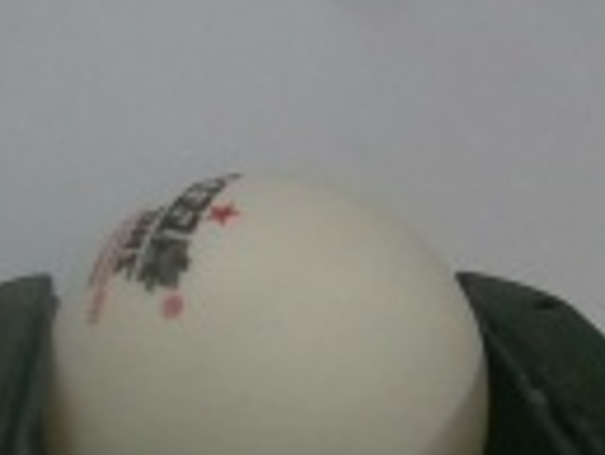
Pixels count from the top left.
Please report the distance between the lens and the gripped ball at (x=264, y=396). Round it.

About 7 centimeters

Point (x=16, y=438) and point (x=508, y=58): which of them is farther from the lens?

Point (x=508, y=58)

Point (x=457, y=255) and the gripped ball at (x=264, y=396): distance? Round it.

About 18 centimeters

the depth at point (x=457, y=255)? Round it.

About 24 centimeters

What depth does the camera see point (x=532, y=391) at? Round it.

About 7 centimeters

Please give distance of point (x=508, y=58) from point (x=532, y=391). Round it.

About 22 centimeters

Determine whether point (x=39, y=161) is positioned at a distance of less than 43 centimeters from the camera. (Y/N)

Y

